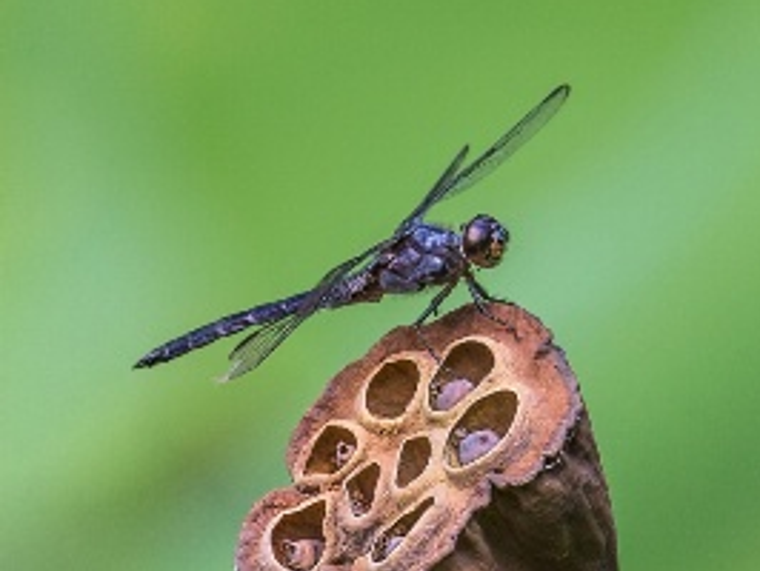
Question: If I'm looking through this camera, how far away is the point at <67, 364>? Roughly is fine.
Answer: 526 millimetres

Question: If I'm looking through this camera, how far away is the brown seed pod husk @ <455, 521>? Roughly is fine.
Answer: 340 millimetres

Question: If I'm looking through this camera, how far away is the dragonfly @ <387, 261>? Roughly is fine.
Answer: 431 millimetres

